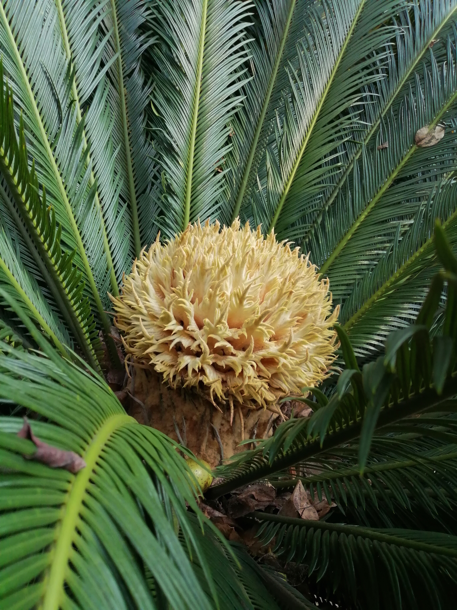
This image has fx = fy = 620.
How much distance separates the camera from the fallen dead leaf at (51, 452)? 565 millimeters.
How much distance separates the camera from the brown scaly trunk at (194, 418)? 934 millimeters.
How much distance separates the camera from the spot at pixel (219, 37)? 1275 millimeters.
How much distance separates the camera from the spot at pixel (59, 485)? 563 millimeters.
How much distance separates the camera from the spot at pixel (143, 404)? 965 millimeters.
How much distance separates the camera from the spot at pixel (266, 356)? 886 millimeters.
